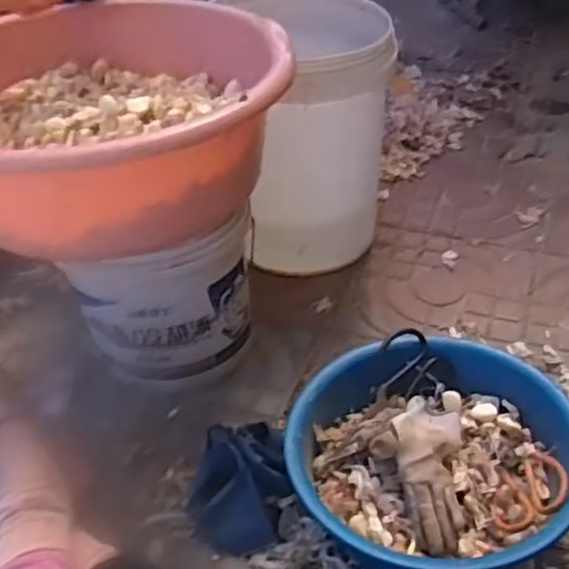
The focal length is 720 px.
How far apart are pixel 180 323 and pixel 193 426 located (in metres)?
0.14

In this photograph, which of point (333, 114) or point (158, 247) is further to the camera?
point (333, 114)

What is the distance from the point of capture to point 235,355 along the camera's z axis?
106.7 centimetres

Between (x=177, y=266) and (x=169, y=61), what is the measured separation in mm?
337

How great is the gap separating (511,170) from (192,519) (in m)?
0.95

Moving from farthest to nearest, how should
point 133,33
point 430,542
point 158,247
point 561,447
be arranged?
point 133,33, point 158,247, point 561,447, point 430,542

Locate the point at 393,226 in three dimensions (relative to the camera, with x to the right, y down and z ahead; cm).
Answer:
(20.3, -10.3, 132.9)

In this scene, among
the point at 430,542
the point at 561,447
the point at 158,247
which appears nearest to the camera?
the point at 430,542

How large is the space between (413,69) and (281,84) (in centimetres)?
106.9

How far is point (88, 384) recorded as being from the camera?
100.6 centimetres

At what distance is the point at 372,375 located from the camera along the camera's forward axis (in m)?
0.88

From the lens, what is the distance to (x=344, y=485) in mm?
799

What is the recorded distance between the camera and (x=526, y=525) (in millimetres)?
725

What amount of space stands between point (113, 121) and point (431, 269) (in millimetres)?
566

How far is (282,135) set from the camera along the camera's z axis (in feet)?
3.46

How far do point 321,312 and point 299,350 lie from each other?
0.275 ft

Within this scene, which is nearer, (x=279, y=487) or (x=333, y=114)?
(x=279, y=487)

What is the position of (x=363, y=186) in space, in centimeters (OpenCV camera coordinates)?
(13.2, -15.5, 119.0)

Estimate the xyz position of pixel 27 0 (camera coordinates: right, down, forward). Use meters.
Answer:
(-0.292, -0.324, 0.926)

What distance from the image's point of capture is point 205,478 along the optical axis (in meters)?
0.87

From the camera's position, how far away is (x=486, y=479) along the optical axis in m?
0.78

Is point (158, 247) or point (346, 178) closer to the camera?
point (158, 247)

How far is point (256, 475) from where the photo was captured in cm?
82.5
